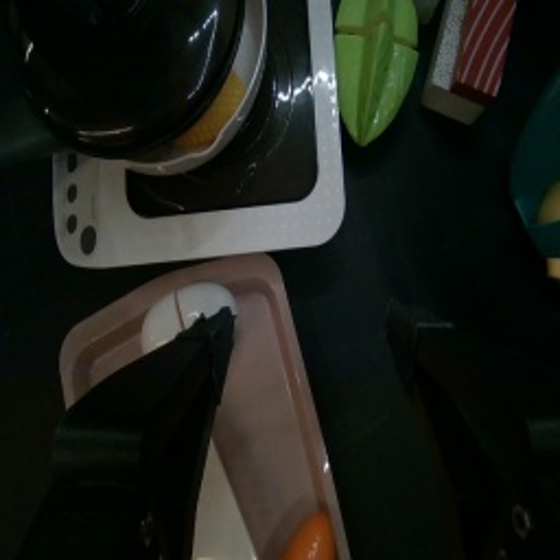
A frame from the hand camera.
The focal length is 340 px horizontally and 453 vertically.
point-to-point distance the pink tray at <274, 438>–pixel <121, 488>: 15 centimetres.
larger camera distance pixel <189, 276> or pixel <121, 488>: Pixel <189, 276>.
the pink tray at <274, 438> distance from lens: 21 centimetres.
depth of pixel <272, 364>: 22 centimetres.
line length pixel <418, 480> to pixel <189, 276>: 17 centimetres.
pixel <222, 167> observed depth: 20 centimetres.
